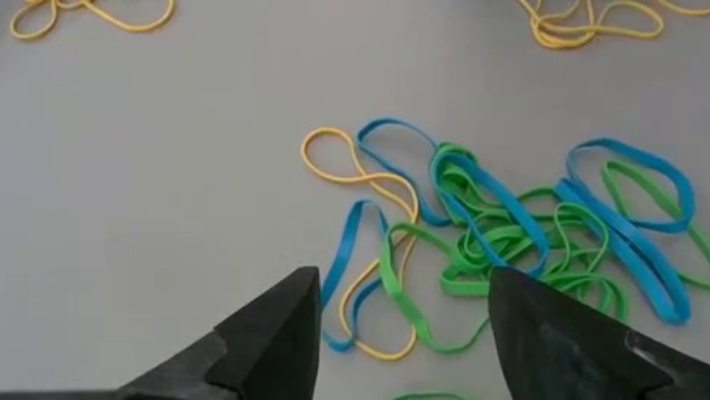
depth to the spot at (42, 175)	280 mm.
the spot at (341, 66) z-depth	312 mm.
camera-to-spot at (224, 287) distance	243 mm.
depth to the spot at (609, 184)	261 mm.
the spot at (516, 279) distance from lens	96 mm.
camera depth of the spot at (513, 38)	319 mm.
